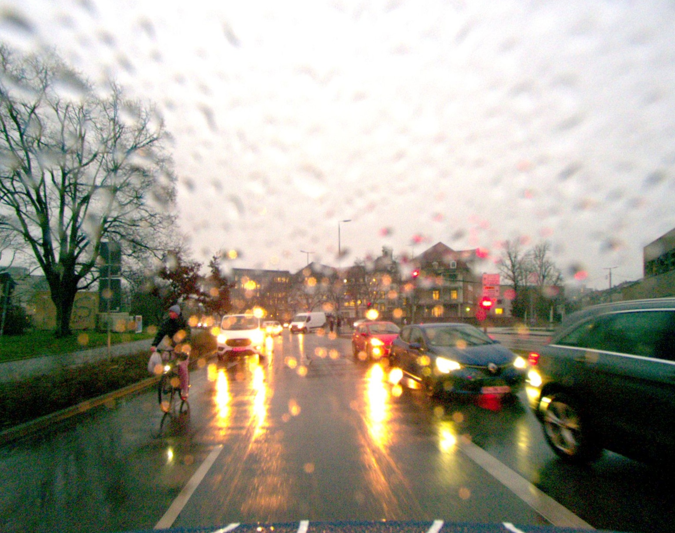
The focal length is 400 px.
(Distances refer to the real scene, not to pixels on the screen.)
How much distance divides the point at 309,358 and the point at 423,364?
10177 mm

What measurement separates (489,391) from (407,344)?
2828 millimetres

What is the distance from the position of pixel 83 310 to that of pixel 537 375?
64.3 m

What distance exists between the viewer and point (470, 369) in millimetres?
6990

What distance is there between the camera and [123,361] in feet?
37.6

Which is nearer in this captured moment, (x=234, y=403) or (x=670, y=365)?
(x=670, y=365)

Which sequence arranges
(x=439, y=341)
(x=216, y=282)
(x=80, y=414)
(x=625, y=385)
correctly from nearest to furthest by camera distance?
1. (x=625, y=385)
2. (x=80, y=414)
3. (x=439, y=341)
4. (x=216, y=282)

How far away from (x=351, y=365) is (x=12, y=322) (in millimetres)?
32587

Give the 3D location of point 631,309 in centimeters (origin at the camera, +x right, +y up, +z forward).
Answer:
(2941, -456, 4258)

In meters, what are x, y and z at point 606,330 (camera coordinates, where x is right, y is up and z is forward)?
(2.54, -0.63, 3.98)

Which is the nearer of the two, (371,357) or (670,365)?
(670,365)

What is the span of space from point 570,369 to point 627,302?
4931 cm

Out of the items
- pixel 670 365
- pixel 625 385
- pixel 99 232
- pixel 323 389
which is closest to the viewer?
pixel 670 365

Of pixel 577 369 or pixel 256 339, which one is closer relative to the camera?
pixel 577 369

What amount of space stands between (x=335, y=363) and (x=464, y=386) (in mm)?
8557

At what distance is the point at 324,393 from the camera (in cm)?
895

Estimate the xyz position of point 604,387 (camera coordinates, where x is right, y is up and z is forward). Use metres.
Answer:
(2.38, -1.10, 3.66)

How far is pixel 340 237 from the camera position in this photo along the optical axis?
43.8 m

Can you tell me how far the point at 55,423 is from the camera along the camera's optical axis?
5893mm

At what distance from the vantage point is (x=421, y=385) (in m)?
7.94

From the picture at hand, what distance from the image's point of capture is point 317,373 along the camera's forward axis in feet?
39.3

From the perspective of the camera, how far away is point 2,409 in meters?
6.12

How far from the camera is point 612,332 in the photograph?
12.8ft
